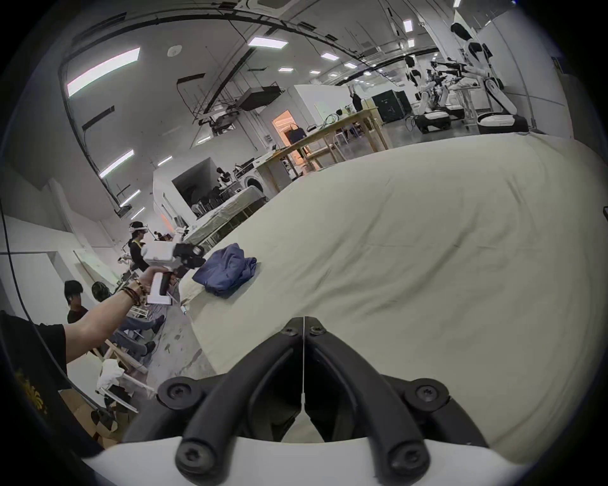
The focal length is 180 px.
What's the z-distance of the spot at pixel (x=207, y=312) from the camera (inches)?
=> 16.4 in
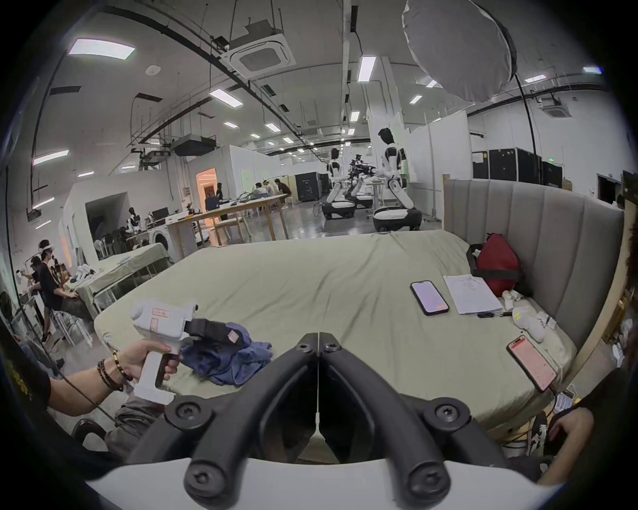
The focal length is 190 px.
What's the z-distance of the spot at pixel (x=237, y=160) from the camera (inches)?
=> 258.7 in
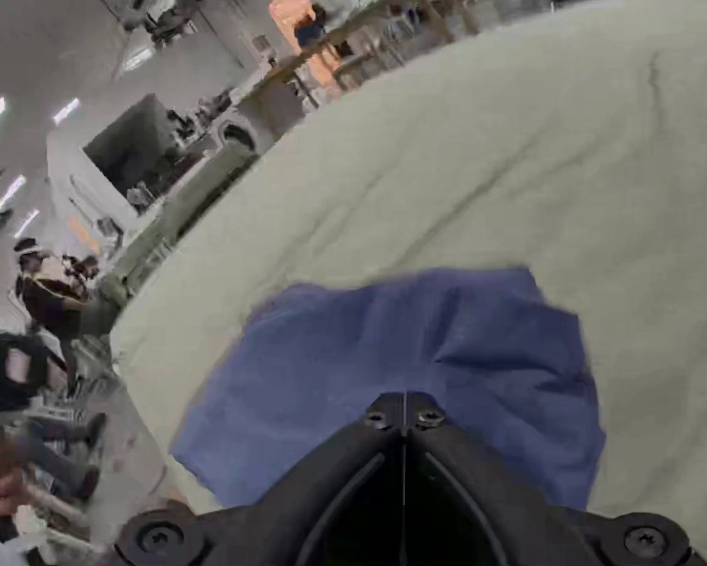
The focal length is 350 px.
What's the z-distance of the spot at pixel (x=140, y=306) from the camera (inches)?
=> 33.5 in
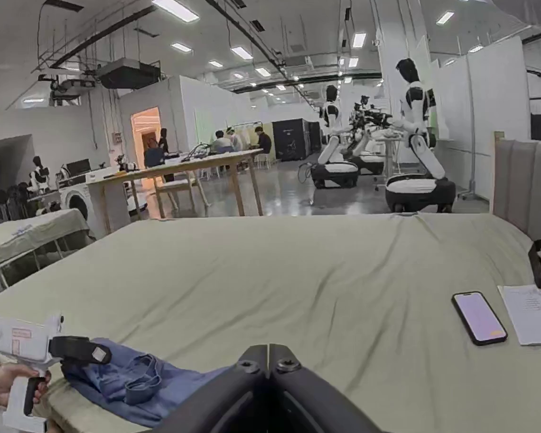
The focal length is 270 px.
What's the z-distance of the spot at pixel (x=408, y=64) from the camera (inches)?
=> 84.1 in
